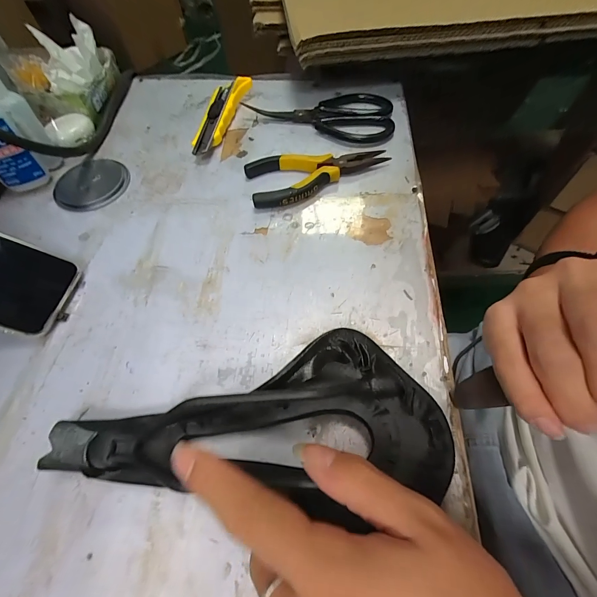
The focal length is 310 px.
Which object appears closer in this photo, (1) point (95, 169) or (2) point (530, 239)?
(1) point (95, 169)

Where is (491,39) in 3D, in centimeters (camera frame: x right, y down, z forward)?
(23.5, -31.4, 37.3)

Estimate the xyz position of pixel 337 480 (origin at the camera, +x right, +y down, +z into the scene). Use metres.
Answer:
(0.019, 0.086, 0.145)

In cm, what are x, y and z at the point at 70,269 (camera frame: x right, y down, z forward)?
(-20.9, -2.6, 28.2)

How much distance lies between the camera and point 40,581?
0.599 ft

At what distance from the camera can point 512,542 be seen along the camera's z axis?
0.273m

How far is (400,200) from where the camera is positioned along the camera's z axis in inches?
12.74

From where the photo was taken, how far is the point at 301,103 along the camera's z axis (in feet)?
1.368

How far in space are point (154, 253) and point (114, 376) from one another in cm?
12.0

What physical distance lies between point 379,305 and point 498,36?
381mm

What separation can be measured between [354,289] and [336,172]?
13.9 cm

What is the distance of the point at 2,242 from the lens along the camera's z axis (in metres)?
0.258

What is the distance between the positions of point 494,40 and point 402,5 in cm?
34.7

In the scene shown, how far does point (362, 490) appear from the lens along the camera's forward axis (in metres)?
0.140

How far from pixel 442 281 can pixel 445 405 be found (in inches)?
37.95

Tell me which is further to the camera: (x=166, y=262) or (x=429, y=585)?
(x=166, y=262)

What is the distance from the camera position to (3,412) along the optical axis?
23.2cm

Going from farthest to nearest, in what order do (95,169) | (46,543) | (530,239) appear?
(530,239)
(95,169)
(46,543)

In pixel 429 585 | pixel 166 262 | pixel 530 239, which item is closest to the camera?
pixel 429 585

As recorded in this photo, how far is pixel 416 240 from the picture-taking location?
295 millimetres

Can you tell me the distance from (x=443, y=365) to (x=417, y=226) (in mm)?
140

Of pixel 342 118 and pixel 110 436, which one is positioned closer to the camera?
pixel 110 436

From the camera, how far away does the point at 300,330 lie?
0.828ft
